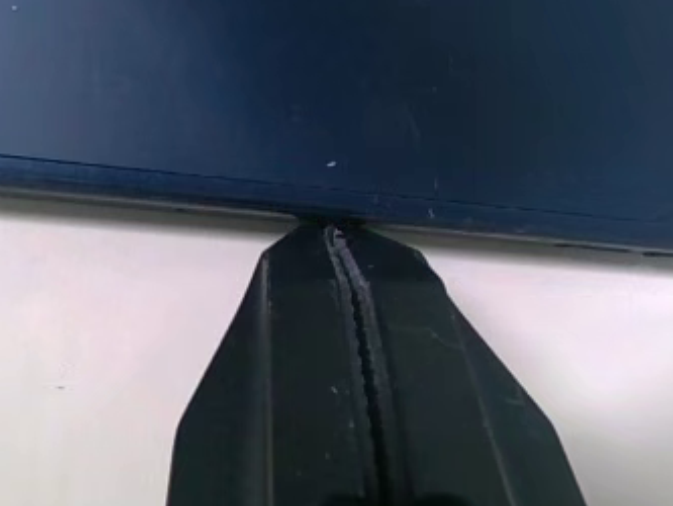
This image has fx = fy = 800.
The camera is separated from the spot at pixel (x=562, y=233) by 101 millimetres.
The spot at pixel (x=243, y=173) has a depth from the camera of 90 millimetres.
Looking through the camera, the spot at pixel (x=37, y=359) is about 95 millimetres away.
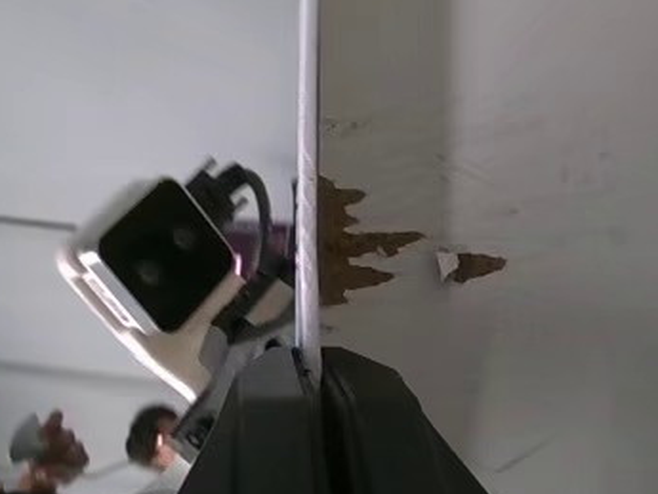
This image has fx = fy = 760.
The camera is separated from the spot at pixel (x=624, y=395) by 123 millimetres.
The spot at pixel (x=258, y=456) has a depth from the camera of 71 millimetres.
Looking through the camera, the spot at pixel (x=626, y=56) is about 133 millimetres away.
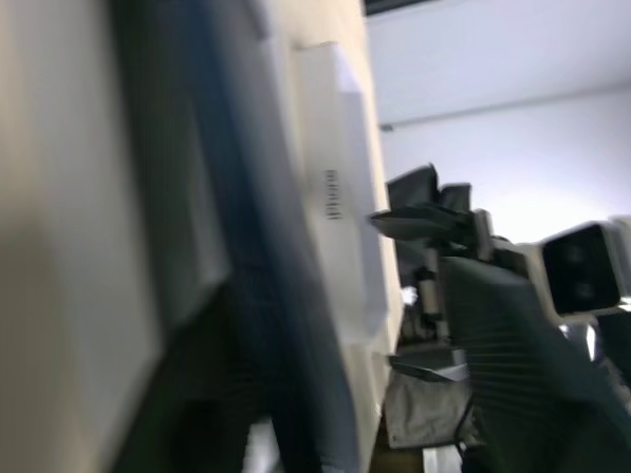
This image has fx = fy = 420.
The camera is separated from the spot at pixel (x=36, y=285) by 85 millimetres.
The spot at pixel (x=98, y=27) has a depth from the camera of 106 millimetres.
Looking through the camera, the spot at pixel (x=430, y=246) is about 243 millimetres away.
